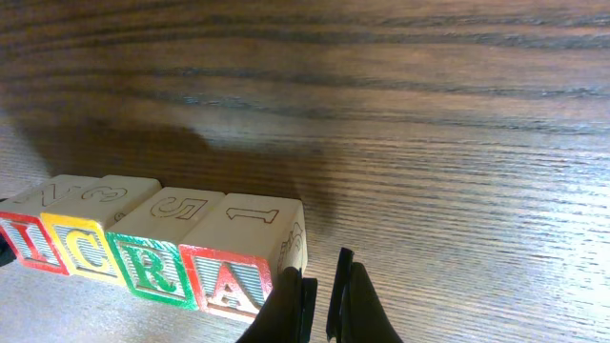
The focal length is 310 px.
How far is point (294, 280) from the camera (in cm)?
8.0
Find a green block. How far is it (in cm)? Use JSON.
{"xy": [149, 261], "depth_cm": 10.2}
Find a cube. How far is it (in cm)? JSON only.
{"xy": [145, 237], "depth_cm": 9.7}
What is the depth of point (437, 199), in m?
0.09
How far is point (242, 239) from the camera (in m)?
0.09
